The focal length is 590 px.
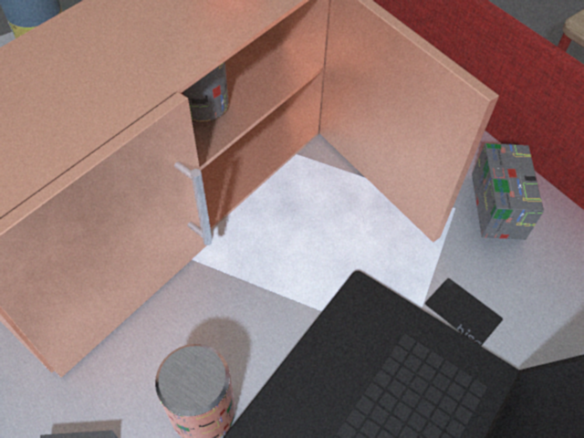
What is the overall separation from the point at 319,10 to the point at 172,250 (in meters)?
0.35

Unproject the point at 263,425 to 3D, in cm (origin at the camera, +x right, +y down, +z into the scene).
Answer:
(-3.2, 22.9, 65.7)

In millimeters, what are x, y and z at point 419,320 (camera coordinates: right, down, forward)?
(158, 126, 734)

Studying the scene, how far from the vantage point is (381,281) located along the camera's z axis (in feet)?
2.55

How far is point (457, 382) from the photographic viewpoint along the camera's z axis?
69.0 cm

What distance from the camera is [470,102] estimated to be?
61.9 centimetres

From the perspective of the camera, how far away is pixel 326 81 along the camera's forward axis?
83.2 cm

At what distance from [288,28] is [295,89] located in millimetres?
92

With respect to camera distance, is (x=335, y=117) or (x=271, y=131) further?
(x=271, y=131)

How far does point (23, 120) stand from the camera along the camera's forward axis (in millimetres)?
566

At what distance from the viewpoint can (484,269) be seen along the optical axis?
0.79 meters

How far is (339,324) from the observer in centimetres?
72.9

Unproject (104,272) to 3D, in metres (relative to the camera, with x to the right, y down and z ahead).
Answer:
(-0.203, 0.058, 0.643)

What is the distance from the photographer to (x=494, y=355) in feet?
2.33

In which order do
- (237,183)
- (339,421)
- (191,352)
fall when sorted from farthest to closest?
(237,183) > (339,421) > (191,352)

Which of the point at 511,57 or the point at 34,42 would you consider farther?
the point at 511,57

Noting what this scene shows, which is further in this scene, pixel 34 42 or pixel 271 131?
pixel 271 131

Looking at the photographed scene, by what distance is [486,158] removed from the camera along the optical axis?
0.82m

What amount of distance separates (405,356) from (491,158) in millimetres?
303

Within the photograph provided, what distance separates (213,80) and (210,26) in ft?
0.22

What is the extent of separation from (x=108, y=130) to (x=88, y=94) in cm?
5.6

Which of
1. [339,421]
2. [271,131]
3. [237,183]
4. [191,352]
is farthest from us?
[271,131]

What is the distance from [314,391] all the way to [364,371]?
64 mm
